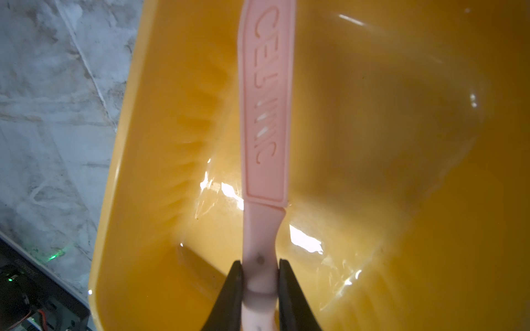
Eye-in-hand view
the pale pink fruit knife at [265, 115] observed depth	70 millimeters
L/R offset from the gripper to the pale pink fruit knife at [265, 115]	1 millimeter to the right
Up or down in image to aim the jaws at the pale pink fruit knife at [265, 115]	up
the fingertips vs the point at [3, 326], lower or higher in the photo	higher
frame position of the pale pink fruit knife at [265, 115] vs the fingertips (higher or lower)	higher
